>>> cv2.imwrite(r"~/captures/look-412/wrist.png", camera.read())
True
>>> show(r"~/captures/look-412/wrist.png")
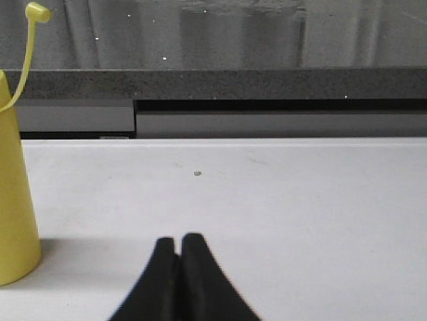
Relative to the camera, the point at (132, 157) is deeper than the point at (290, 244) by 139 millimeters.
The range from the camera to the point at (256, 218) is 444 millimeters.
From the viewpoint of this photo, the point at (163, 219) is 440 millimeters away.
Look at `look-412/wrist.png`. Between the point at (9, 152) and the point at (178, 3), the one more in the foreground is the point at (9, 152).
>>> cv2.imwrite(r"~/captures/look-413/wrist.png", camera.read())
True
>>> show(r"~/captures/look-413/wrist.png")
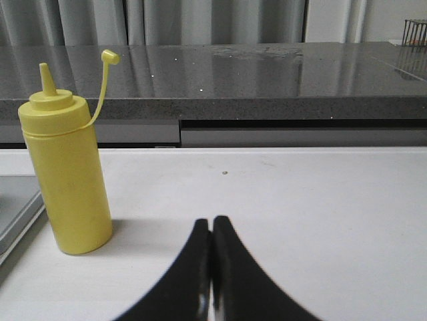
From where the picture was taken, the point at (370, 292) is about 308 millimeters away.
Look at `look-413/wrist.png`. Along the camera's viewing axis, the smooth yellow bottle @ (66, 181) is 320 millimeters out.
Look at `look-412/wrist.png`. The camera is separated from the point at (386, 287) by 367 millimeters.
